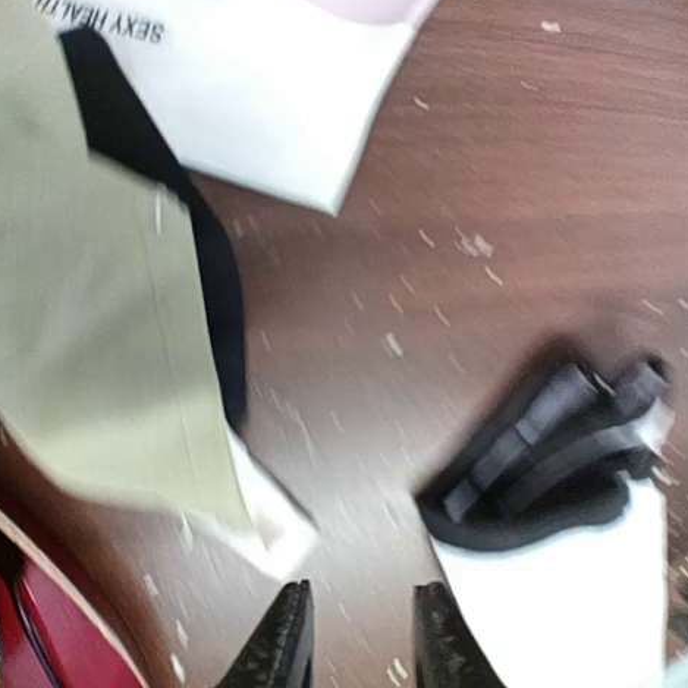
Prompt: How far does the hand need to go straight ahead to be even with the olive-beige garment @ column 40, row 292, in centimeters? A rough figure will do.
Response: Approx. 5 centimeters

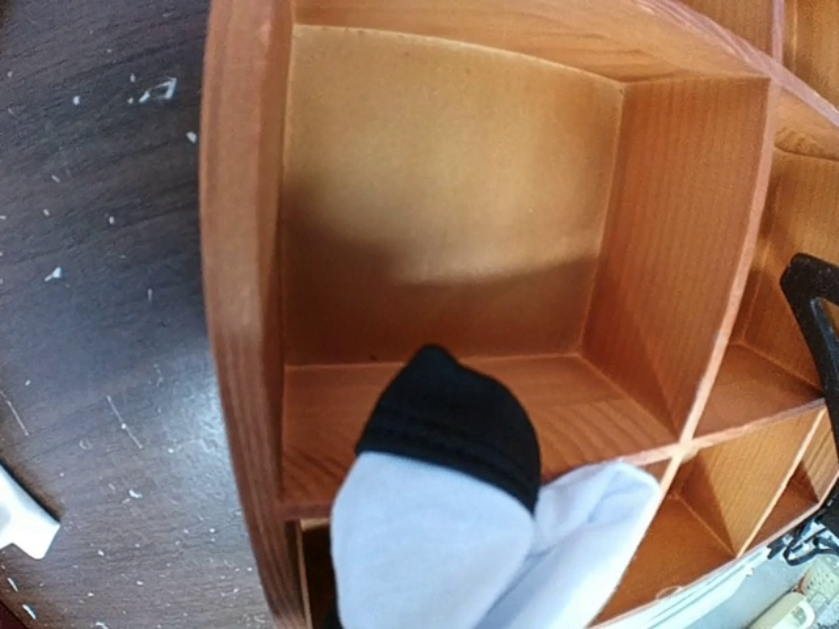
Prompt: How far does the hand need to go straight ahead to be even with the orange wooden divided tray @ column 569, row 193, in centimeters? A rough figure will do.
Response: Approx. 5 centimeters

